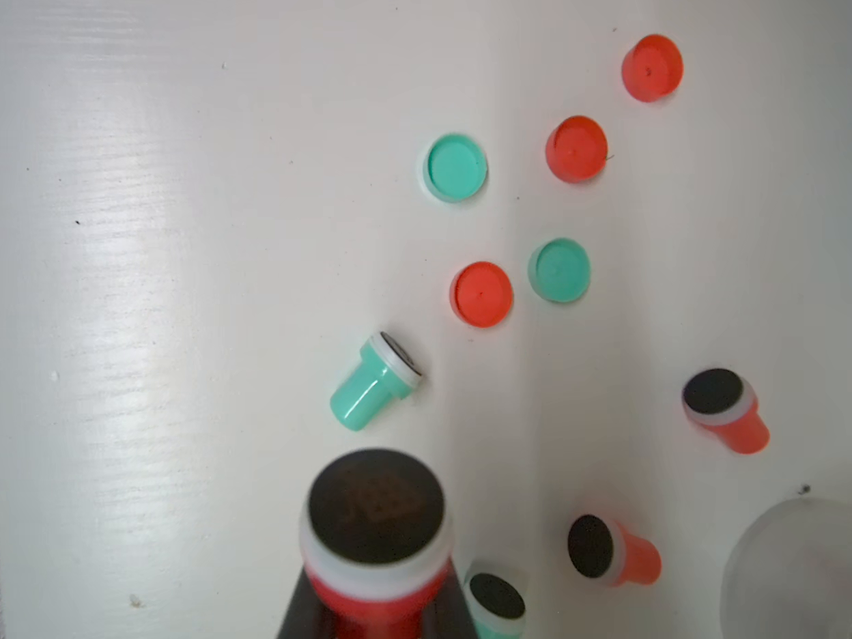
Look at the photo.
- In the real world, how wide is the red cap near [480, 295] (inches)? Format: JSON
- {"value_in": 1.1}
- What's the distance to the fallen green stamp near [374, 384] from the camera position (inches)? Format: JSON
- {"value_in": 6.9}
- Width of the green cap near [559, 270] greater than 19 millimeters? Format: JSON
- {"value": true}
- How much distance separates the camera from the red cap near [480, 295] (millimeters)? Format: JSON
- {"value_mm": 202}
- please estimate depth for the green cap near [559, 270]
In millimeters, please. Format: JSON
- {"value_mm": 206}
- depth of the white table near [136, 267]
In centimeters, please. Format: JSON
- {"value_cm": 18.2}
